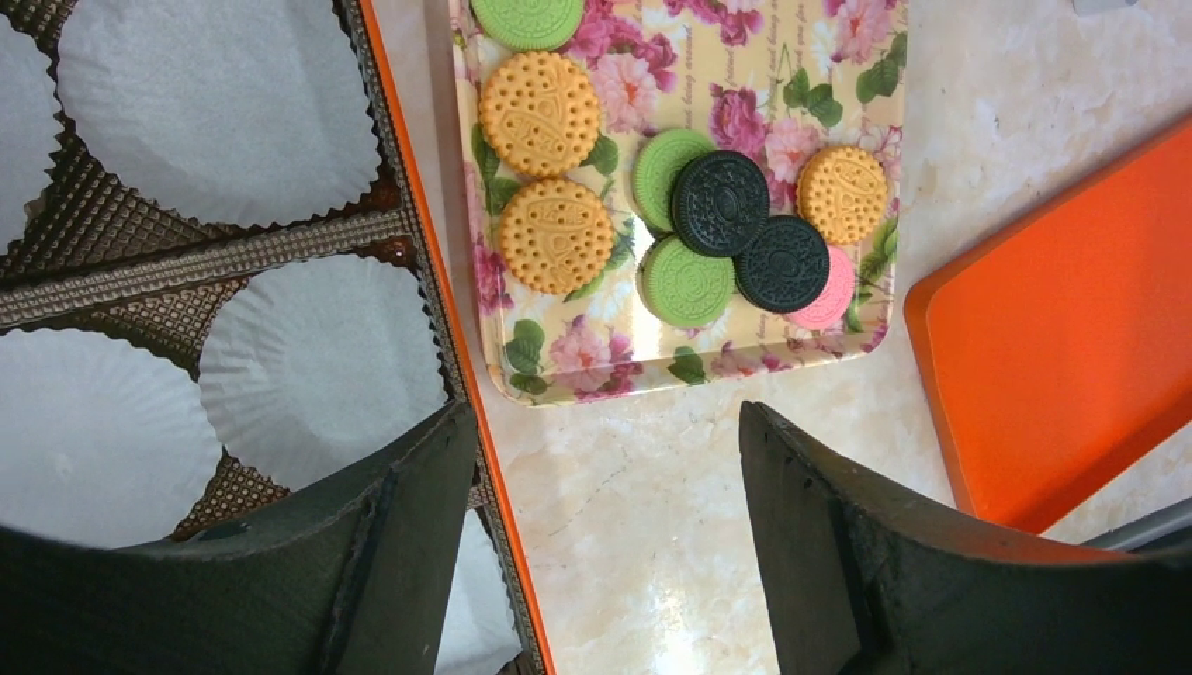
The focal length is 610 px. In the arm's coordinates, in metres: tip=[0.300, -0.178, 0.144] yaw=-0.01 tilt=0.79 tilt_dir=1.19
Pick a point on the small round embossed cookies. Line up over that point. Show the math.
Small round embossed cookies: pixel (675, 198)
Where the gripper would land: (508, 342)
Gap right in the picture ≈ 0.068 m
Gap up in the picture ≈ 0.062 m
Picture right, in the arm's axes = (cos(yaw), sin(yaw)) = (cos(-0.01), sin(-0.01)) = (1.000, -0.010)
Picture up, in the arm's axes = (-sin(yaw), cos(yaw)) = (0.010, 1.000)
Move = gap right * picture right + gap up * picture up = 0.068 * (1.000, -0.010) + 0.062 * (0.010, 1.000) = (0.069, 0.061) m
New position = tip + move = (0.300, -0.178) + (0.069, 0.061) = (0.369, -0.117) m
Length of the move = sqrt(0.069^2 + 0.061^2) = 0.092 m
Lined up already (within 0.02 m)? 0.092 >= 0.02, so no
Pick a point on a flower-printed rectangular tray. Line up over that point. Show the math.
Flower-printed rectangular tray: pixel (619, 345)
Where the gripper would land: (508, 342)
Gap right in the picture ≈ 0.052 m
Gap up in the picture ≈ -0.004 m
Picture right, in the arm's axes = (cos(yaw), sin(yaw)) = (cos(-0.01), sin(-0.01)) = (1.000, -0.010)
Picture up, in the arm's axes = (-sin(yaw), cos(yaw)) = (0.010, 1.000)
Move = gap right * picture right + gap up * picture up = 0.052 * (1.000, -0.010) + (-0.004) * (0.010, 1.000) = (0.052, -0.005) m
New position = tip + move = (0.300, -0.178) + (0.052, -0.005) = (0.352, -0.183) m
Length of the move = sqrt(0.052^2 + (-0.005)^2) = 0.052 m
Lined up already (within 0.02 m)? 0.052 >= 0.02, so no
